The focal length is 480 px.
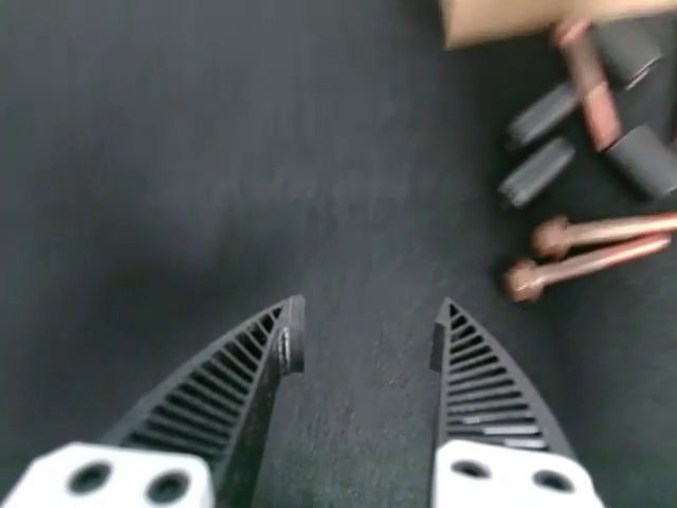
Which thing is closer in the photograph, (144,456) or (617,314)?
(144,456)

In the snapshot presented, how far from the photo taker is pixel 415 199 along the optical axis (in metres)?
0.24

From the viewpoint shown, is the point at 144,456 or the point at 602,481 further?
the point at 602,481

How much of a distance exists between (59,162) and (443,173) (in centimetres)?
20.6

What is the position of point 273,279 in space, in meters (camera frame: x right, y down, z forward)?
(-0.027, 0.016, 0.236)

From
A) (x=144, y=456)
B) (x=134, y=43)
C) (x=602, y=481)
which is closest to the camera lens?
(x=144, y=456)

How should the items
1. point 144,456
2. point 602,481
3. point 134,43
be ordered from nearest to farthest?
point 144,456 < point 602,481 < point 134,43

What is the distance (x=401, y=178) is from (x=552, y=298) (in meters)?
0.09

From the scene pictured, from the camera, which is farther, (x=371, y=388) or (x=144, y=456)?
(x=371, y=388)

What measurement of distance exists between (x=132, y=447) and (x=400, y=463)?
154mm

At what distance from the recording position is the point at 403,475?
0.21 m

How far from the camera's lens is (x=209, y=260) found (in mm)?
243

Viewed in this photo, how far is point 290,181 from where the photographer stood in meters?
0.25

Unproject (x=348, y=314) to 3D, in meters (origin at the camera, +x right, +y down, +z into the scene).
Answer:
(0.009, 0.032, 0.228)

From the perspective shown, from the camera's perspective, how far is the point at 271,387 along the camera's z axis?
10.9 cm

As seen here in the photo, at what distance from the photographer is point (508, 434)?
0.276 ft

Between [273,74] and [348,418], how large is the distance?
182mm

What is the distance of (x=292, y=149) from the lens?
25.3cm

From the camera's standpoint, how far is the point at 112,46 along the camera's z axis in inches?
10.96

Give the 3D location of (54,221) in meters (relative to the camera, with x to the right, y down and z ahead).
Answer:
(-0.146, -0.014, 0.257)

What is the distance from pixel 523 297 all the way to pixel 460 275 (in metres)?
0.03

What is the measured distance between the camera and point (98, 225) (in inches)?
10.00

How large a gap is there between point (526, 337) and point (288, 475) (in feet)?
0.40
